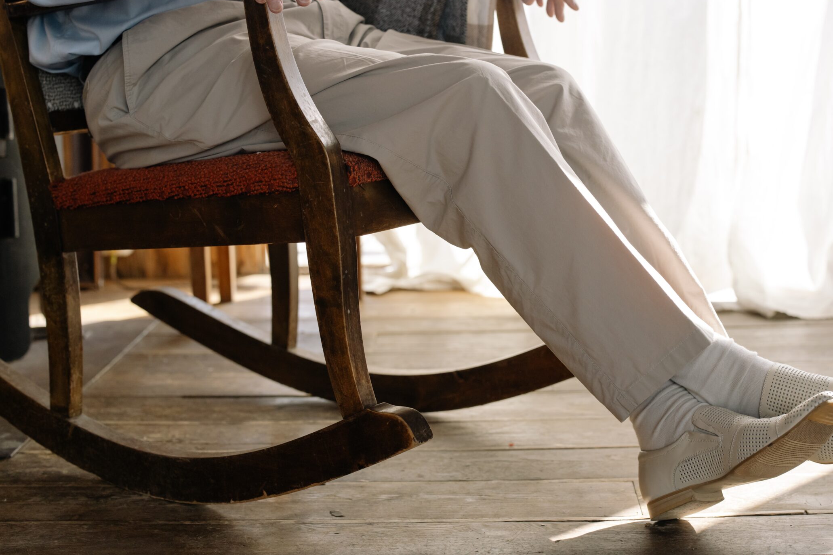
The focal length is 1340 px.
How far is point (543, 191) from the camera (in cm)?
171.5
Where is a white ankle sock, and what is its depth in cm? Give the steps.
Location: (726, 376)
Edge pixels: (682, 367), (763, 384)
Apparent span = √((763 - 682)² + (384 - 367)²) = 83 px
True span ≈ 10.4 cm
Distance = focal length · true span / apparent span = 1340 · 10.4 / 83 = 167.9 cm
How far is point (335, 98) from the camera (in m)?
1.851
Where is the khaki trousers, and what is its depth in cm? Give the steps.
Location: (442, 166)
Edge pixels: (137, 26), (721, 326)
Apparent span = √((721 - 137)² + (326 - 26)²) = 657 px
True span ≈ 88.5 cm
Distance = focal length · true span / apparent span = 1340 · 88.5 / 657 = 180.5 cm
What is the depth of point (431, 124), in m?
1.779
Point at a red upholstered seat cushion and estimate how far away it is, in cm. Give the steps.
Location: (200, 179)
Edge pixels: (51, 191), (379, 167)
Apparent span = √((379 - 51)² + (191 - 167)²) = 329 px
True span ≈ 45.8 cm
Distance = focal length · true span / apparent span = 1340 · 45.8 / 329 = 186.5 cm
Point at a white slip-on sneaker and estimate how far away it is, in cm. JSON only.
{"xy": [730, 454], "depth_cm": 161.7}
